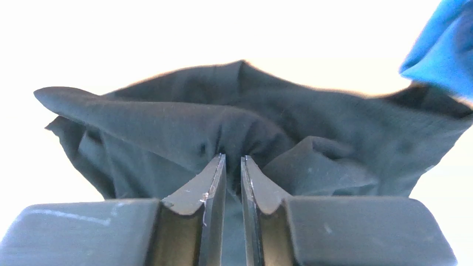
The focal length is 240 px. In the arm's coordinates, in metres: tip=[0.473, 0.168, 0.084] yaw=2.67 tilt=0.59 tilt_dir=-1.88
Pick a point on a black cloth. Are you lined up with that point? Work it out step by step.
Black cloth: pixel (335, 143)
Where the gripper would land: (233, 155)
Offset right in the image ≈ 0.073 m
Offset up in the image ≈ 0.000 m
Image right, in the arm's axes = (cos(yaw), sin(yaw)) = (cos(2.67), sin(2.67)) = (-0.891, 0.454)
Image up, in the arm's axes = (-sin(yaw), cos(yaw)) = (-0.454, -0.891)
Move = offset right × image right + offset up × image up = 0.073 × (-0.891, 0.454) + 0.000 × (-0.454, -0.891) = (-0.065, 0.033) m
Goal = tip + move = (0.473, 0.168) + (-0.065, 0.033) = (0.408, 0.201) m
Length of the move = √((-0.065)² + 0.033²) = 0.073 m
Lined up (within 0.02 m)? 0.073 ≥ 0.02, so no
